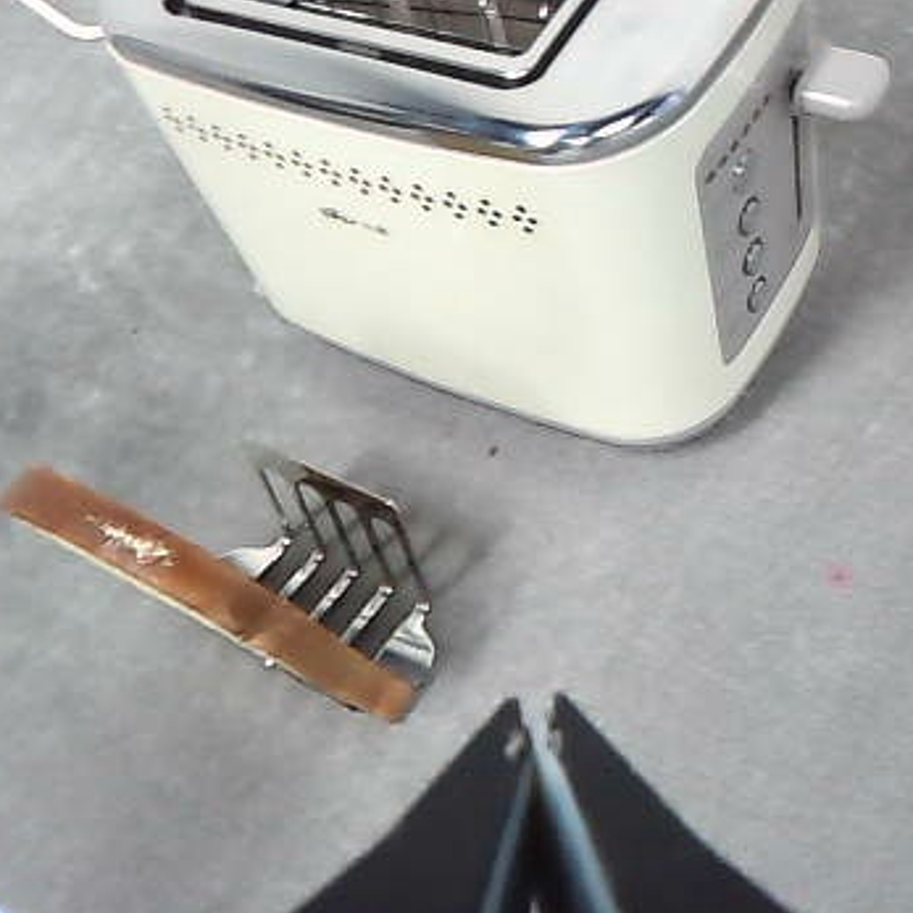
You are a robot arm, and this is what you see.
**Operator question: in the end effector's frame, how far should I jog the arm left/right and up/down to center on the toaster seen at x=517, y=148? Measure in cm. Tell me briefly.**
You'd move 0.6 centimeters left and 4.1 centimeters up.

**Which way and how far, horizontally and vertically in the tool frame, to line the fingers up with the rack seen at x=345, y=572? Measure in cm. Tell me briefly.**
Go 8.0 centimeters left and 13.5 centimeters down.

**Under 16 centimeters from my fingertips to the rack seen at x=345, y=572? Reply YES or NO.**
NO

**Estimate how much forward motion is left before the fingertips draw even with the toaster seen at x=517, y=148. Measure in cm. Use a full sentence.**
The approach-axis offset between the TCP and the toaster seen at x=517, y=148 is 26.4 centimeters.

